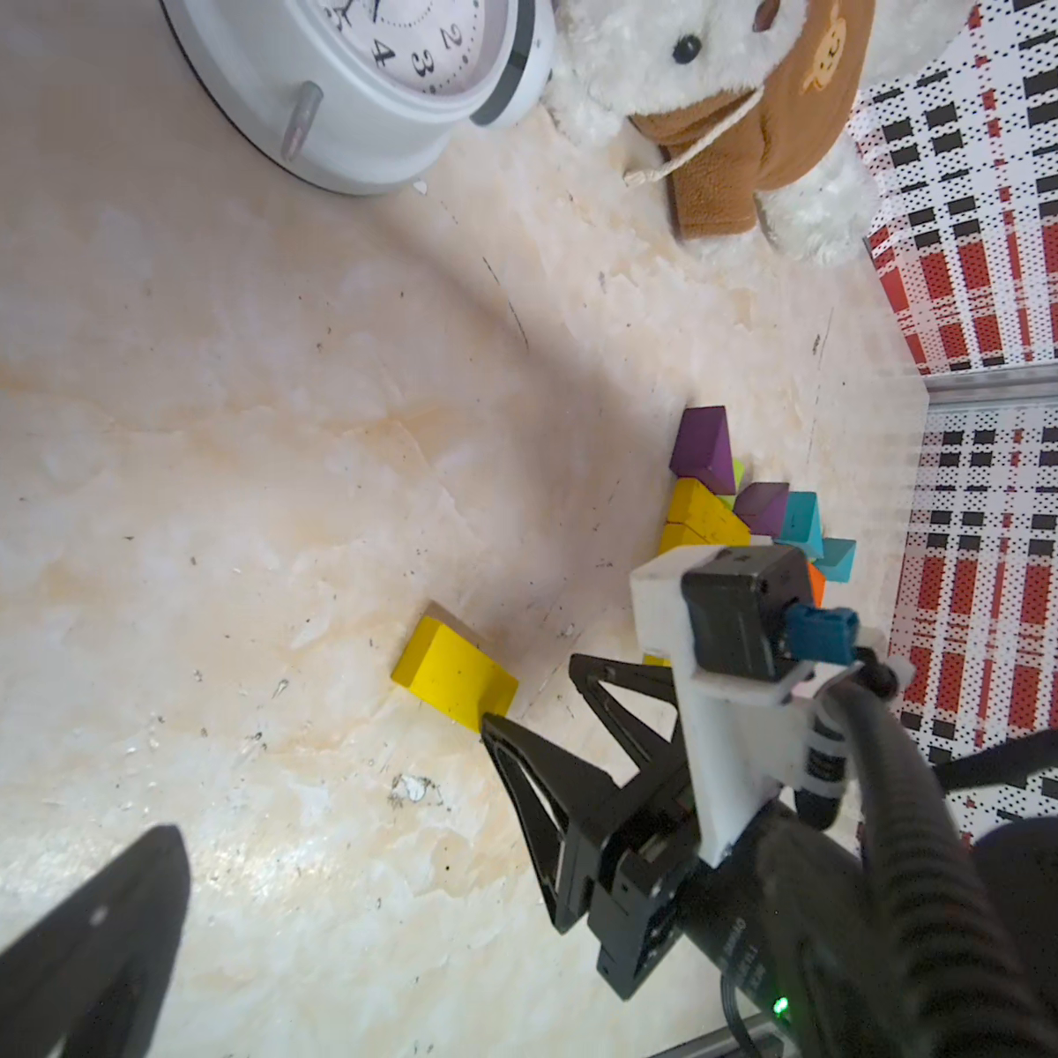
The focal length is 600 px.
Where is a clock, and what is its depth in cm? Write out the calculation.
Pixel: (379, 137)
Edge pixels: (211, 98), (538, 98)
Size in the image = 538 - 211 = 327 px
Real size: about 11.9 cm
Distance from the camera = focal length * real size / size in the image = 600 * 11.9 / 327 = 21.8 cm
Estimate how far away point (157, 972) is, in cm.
8.8
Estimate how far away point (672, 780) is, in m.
0.212
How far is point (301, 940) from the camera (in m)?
0.236
